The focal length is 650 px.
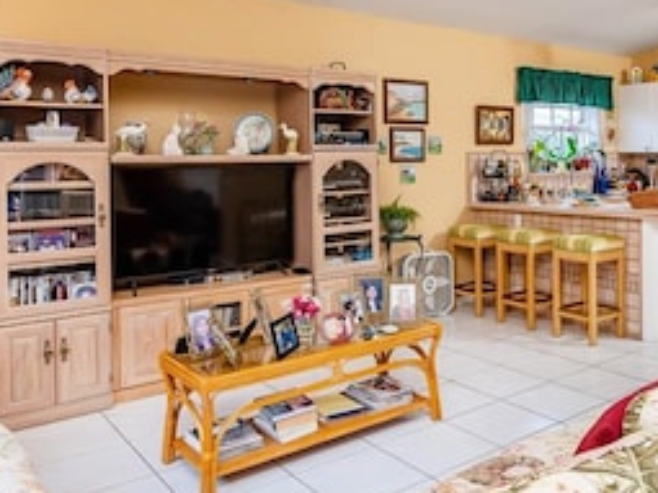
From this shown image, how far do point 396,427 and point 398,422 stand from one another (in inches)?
2.5

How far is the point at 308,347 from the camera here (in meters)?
3.09

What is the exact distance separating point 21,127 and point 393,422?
258 cm

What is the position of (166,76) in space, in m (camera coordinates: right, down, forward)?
(-0.98, -1.11, 4.30)

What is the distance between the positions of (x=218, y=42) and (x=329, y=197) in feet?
4.18

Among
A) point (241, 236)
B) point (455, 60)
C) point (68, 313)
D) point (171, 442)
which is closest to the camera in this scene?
point (171, 442)

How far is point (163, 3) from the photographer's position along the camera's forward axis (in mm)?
4210

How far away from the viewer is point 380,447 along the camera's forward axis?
3108mm

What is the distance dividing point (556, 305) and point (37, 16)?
3767mm

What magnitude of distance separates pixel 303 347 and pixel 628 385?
6.16 feet

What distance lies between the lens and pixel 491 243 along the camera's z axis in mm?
5149

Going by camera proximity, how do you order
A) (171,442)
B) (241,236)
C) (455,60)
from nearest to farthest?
(171,442) < (241,236) < (455,60)

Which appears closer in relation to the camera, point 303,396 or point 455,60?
point 303,396

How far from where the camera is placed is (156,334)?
4003mm

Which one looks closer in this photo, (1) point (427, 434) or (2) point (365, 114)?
(1) point (427, 434)

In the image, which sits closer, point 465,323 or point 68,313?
point 68,313

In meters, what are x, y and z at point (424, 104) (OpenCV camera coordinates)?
(0.84, -1.21, 5.30)

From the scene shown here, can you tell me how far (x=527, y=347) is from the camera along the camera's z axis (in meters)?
4.39

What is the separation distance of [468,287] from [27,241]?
344 cm

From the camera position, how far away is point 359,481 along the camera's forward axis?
9.26 feet

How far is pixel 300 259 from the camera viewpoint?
4613 mm

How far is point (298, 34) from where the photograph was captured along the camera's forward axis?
4678mm

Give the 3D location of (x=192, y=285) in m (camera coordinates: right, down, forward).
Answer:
(-0.76, 0.20, 4.21)
